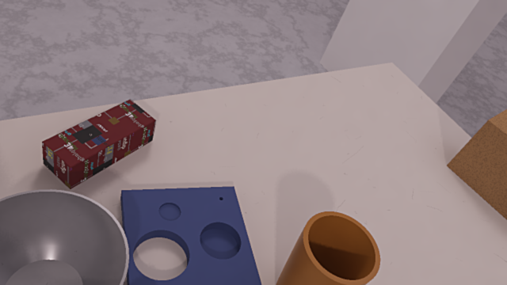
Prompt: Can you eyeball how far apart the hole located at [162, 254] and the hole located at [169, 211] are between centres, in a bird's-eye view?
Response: 2.0 inches

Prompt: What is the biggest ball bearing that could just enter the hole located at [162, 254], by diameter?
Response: 2.1 inches

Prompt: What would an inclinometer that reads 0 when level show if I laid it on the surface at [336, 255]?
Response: 85°

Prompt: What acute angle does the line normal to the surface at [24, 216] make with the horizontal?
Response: 22°

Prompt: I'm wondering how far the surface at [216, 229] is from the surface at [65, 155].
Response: 6.8 inches

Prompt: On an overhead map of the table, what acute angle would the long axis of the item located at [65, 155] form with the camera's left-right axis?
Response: 53°

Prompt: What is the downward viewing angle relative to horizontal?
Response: 43°

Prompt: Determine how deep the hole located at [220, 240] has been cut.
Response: 0.5 inches

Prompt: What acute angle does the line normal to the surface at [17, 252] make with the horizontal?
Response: 42°

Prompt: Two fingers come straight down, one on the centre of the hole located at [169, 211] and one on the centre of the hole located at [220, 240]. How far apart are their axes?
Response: 2.4 inches

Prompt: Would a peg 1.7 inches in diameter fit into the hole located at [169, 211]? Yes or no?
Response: no

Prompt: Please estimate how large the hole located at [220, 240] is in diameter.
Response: 1.7 inches

